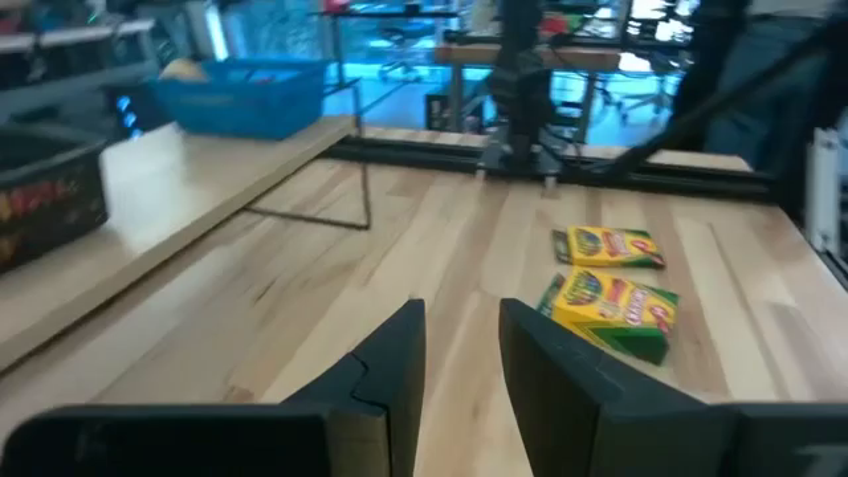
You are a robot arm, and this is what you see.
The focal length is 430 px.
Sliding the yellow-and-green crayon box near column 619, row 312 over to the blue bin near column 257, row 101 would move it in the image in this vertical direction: up.
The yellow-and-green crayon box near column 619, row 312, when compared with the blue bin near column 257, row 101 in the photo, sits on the right.
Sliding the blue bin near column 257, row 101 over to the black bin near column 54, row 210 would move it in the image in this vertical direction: down.
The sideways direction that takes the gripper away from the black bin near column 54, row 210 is right.
